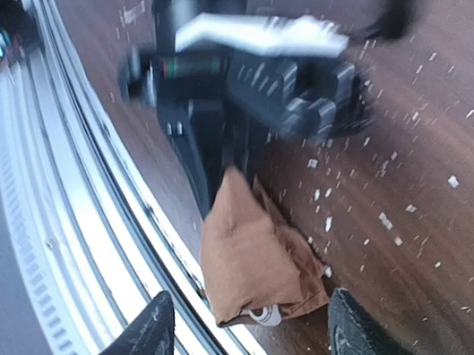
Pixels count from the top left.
What's the distance from my viewpoint to the brown cloth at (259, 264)?
A. 14 cm
B. 32 cm
Answer: A.
